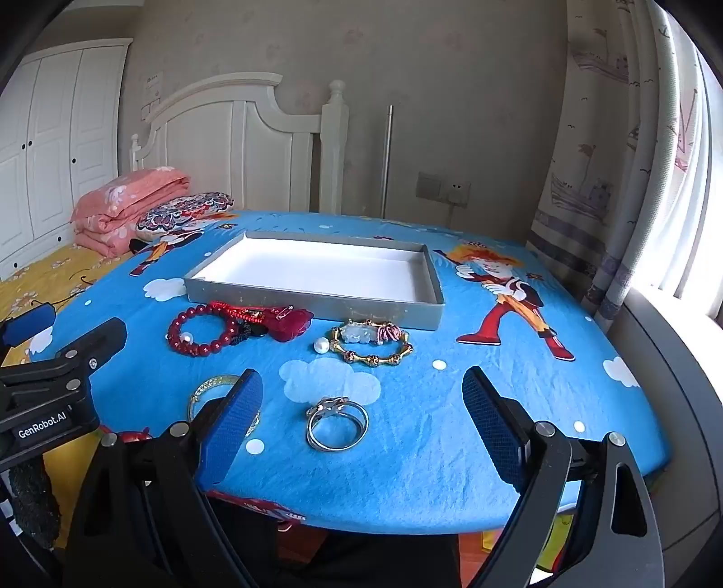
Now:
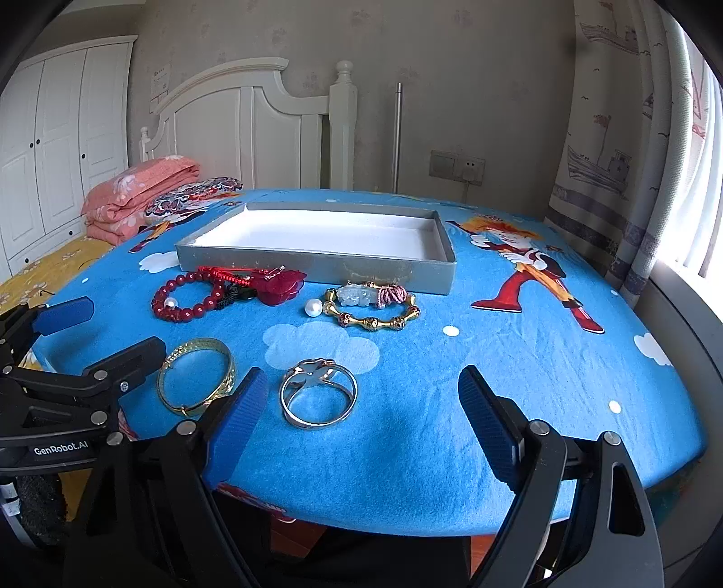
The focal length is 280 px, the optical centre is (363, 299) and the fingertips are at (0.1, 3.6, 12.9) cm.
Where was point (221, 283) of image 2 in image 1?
[233, 319]
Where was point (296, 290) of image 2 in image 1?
[305, 328]
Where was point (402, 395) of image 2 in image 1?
[401, 422]
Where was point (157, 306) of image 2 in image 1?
[173, 340]
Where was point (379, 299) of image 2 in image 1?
[378, 338]
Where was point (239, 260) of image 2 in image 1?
[247, 296]
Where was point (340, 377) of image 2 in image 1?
[351, 409]
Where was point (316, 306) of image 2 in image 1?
[324, 345]
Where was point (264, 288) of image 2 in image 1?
[276, 327]
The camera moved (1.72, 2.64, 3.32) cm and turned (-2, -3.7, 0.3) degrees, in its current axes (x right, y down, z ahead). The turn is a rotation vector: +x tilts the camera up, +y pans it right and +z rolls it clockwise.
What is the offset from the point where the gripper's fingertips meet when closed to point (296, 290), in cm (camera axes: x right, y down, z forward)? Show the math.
Match in image 1: (305, 328)
Lens distortion: small
Without the rotation = (305, 328) rotated by (2, 3.7, -0.3) degrees = (324, 318)
Parallax in x = 324 - 296 = 28 px
Pixels from centre = 324 - 363 = -39 px
Depth = (focal length * move right - pixels from centre * move ahead) / parallax = (280 * 1.72 - (-39) * 3.32) / 28 = (481.6 - (-129.48)) / 28 = 611.08 / 28 = 21.8 cm
Right of the camera = (x - centre x) * depth / focal length = (296 - 363) * 21.8 / 280 = -5.2 cm
Down from the camera = (y - centre y) * depth / focal length = (290 - 299) * 21.8 / 280 = -0.7 cm
From the fingertips = (right, down, depth) - fingertips = (-5.2, -0.7, 21.8) - (0.1, 3.6, 12.9) = (-5.3, -4.3, 8.9) cm
Would closing now pinch that exact spot? no
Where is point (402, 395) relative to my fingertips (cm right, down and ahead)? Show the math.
Match in image 1: (401, 422)
Lens distortion: small
Without the rotation = (401, 422) rotated by (2, 3.7, -0.3) degrees = (420, 412)
Parallax in x = 420 - 402 = 18 px
Pixels from centre = 420 - 363 = 57 px
Depth = (focal length * move right - pixels from centre * move ahead) / parallax = (280 * 1.72 - 57 * 3.32) / 18 = (481.6 - 189.24) / 18 = 292.36 / 18 = 16.2 cm
Right of the camera: about 2.4 cm
Down from the camera: about 5.9 cm
From the fingertips = (right, down, depth) - fingertips = (2.4, 5.9, 16.2) - (0.1, 3.6, 12.9) = (2.3, 2.3, 3.3) cm
Would closing now pinch that exact spot? no
